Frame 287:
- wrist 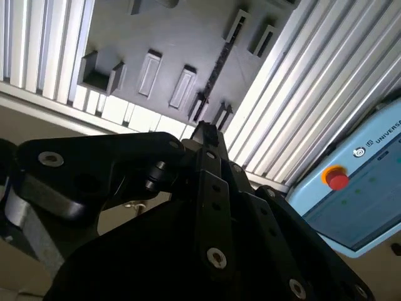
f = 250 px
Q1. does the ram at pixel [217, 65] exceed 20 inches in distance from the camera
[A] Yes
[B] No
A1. B

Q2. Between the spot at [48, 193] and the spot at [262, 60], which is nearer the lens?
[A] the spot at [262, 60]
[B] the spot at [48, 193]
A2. B

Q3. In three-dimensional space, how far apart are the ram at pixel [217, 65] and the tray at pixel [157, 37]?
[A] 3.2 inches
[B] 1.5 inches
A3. A

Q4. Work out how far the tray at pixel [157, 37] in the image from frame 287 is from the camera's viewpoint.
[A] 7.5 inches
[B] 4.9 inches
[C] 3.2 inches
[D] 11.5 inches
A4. D

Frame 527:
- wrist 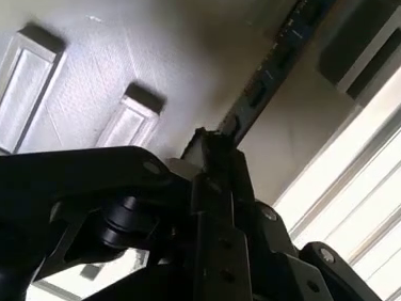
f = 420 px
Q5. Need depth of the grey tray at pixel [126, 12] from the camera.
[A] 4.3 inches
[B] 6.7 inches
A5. B

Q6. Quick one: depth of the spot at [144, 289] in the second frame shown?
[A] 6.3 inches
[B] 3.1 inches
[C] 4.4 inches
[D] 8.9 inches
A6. B

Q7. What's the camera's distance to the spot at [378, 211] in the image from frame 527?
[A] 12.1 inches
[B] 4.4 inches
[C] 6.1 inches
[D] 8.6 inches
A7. D

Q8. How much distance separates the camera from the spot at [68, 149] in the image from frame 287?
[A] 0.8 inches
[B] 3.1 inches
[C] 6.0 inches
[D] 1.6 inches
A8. B

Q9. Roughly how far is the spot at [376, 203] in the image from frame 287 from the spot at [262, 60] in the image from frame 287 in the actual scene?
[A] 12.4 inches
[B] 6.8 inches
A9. A

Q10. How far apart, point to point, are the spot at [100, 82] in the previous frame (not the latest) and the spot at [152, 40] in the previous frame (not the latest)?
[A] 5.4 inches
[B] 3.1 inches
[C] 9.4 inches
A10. B

